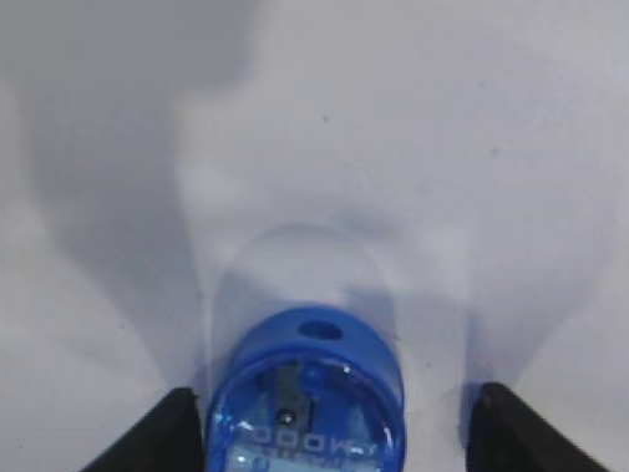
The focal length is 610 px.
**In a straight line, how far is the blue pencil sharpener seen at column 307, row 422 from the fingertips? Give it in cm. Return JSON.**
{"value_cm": 1.6}

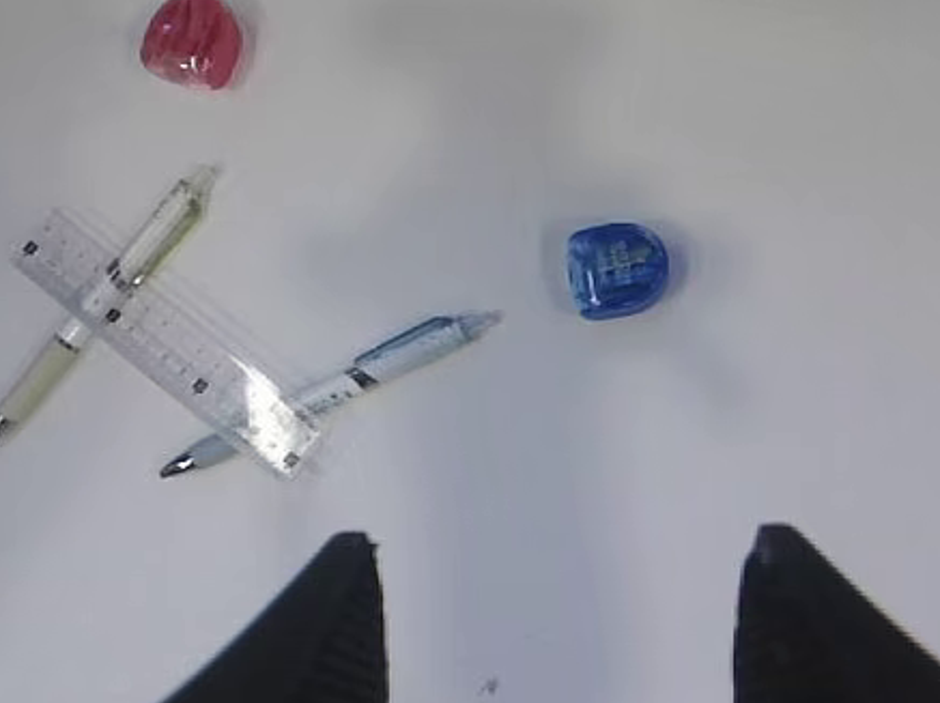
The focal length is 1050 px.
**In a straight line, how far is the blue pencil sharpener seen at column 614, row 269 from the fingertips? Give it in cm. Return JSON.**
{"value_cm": 30.5}

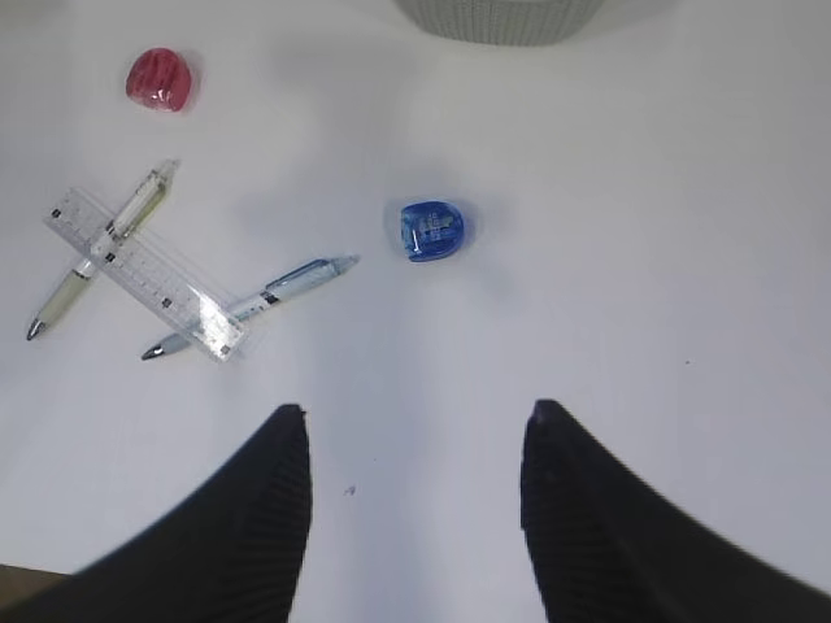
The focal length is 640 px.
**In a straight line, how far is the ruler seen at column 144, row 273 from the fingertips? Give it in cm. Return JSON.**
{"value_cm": 35.8}

